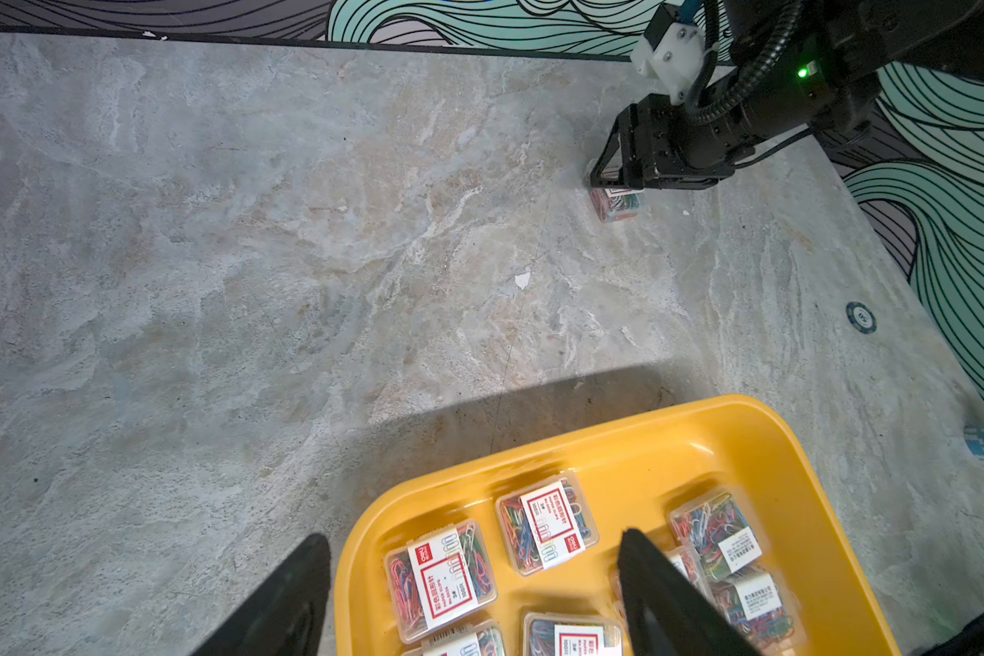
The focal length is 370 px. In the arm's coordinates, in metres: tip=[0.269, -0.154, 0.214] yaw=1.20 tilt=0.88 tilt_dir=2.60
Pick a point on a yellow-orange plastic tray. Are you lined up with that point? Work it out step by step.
Yellow-orange plastic tray: pixel (666, 448)
Going straight down, the gripper lands at: (421, 514)
Gap right in the image ≈ 0.219 m
Gap up in the image ≈ 0.049 m
Image right, in the arm's axes = (cos(yaw), sin(yaw)) = (cos(1.20), sin(1.20)) = (0.362, 0.932)
Image up, in the arm's axes = (-sin(yaw), cos(yaw)) = (-0.932, 0.362)
Move = gap right * image right + gap up * image up = 0.219 * (0.362, 0.932) + 0.049 * (-0.932, 0.362) = (0.034, 0.222) m
New position = tip + move = (0.269, -0.154) + (0.034, 0.222) = (0.303, 0.068) m
Length of the move = sqrt(0.034^2 + 0.222^2) = 0.225 m
Lined up (within 0.02 m)? 0.225 >= 0.02, so no
